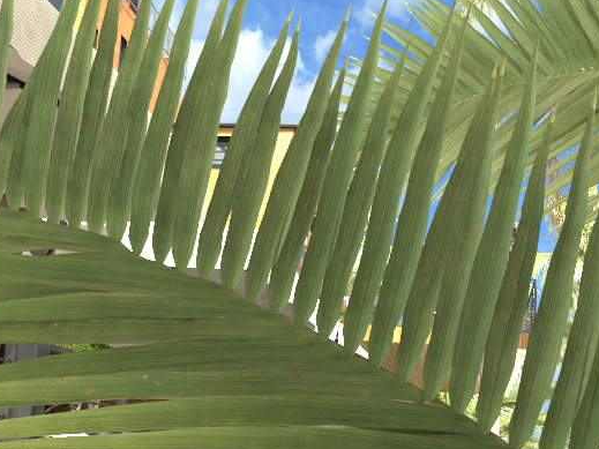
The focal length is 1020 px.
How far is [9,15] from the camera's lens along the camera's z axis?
0.86 meters

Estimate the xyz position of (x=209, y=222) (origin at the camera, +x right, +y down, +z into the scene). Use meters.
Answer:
(-0.06, 0.00, 0.65)

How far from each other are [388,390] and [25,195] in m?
0.30

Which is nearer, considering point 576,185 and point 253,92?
point 576,185

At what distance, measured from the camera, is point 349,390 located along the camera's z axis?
512 mm

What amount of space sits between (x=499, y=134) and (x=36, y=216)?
3.70 ft

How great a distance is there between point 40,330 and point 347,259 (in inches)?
8.3

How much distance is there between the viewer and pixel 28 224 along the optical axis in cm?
60

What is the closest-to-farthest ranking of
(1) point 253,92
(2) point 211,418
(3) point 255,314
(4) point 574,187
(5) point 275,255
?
(2) point 211,418
(3) point 255,314
(5) point 275,255
(4) point 574,187
(1) point 253,92

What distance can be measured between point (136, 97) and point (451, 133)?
1101mm

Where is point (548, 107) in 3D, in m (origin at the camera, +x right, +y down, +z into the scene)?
(0.38, -0.18, 1.60)

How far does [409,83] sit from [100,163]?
4.38 feet

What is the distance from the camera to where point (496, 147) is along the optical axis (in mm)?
1638

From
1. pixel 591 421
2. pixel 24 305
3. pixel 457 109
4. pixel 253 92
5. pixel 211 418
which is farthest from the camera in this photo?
pixel 457 109

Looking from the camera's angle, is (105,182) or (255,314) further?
(105,182)

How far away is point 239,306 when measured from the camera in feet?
1.84

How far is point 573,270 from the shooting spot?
0.60m

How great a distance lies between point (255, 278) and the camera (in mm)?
616

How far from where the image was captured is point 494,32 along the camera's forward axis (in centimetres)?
174

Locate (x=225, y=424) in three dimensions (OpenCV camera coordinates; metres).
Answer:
(-0.03, 0.08, 0.42)

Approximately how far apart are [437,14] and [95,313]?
1443mm

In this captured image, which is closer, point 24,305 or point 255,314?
point 24,305

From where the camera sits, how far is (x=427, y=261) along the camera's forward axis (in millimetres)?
615
